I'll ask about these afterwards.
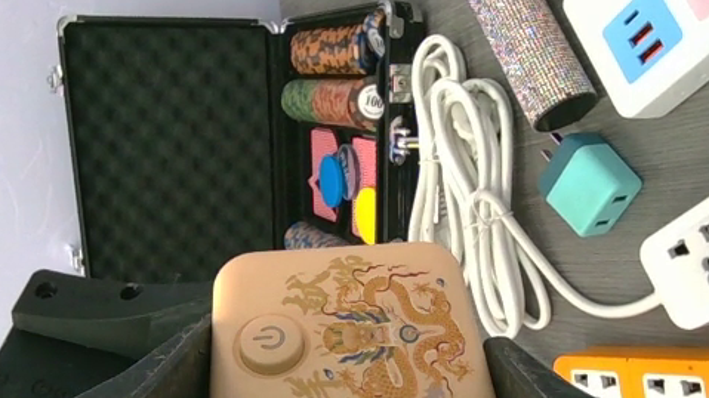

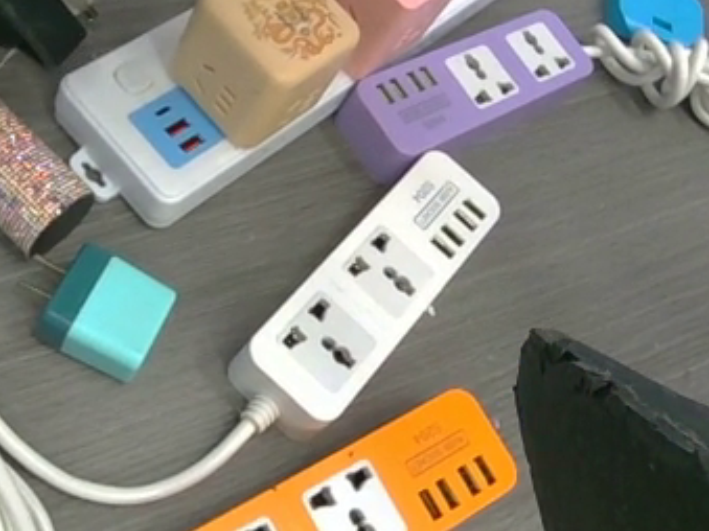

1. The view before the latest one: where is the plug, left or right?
right
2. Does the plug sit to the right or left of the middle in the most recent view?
left
